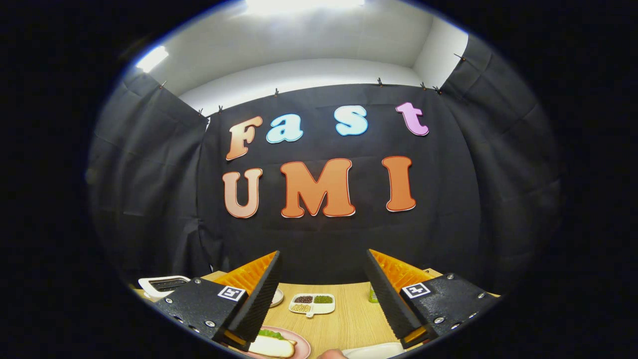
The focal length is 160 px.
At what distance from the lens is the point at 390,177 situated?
0.785 metres

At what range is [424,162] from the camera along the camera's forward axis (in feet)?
2.535

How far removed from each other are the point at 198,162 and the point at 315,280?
1320 millimetres

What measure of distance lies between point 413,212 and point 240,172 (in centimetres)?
104.7

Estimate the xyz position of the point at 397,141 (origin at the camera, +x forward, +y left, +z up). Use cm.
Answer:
(82.6, -41.5, 28.5)

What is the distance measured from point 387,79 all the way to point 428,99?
461mm

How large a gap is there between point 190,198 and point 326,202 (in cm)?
99.0

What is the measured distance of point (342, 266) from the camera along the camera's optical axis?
0.716 meters

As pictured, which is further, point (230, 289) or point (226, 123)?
point (226, 123)

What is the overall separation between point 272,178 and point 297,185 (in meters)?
0.162

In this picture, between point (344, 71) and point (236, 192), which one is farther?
point (344, 71)

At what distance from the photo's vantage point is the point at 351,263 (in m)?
0.711

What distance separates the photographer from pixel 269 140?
0.963 metres

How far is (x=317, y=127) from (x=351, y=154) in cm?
29.4

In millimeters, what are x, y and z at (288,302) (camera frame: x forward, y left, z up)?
(453, 134, -504)

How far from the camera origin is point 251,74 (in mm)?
1292

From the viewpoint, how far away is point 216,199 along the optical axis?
97.1cm

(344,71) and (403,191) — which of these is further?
(344,71)

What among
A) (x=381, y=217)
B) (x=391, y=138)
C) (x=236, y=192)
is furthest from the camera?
(x=236, y=192)

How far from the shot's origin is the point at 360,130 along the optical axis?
2.861 ft

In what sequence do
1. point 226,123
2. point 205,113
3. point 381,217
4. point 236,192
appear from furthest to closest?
point 205,113 > point 226,123 > point 236,192 > point 381,217

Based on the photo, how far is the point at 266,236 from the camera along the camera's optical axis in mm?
825

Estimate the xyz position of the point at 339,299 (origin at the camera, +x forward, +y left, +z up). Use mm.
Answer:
(475, -60, -498)
